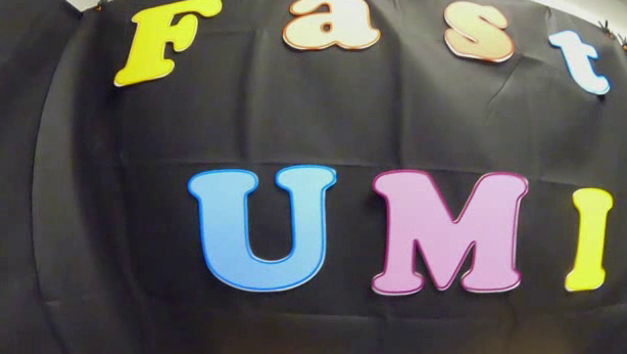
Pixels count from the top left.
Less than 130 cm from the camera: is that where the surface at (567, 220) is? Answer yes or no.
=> Yes.
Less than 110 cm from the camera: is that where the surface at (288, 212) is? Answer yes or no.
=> Yes.
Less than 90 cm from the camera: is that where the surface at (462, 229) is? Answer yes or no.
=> Yes.
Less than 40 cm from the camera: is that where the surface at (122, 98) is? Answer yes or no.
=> No.
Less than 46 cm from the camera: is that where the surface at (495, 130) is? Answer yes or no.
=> No.
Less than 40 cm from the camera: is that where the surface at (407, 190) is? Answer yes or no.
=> No.
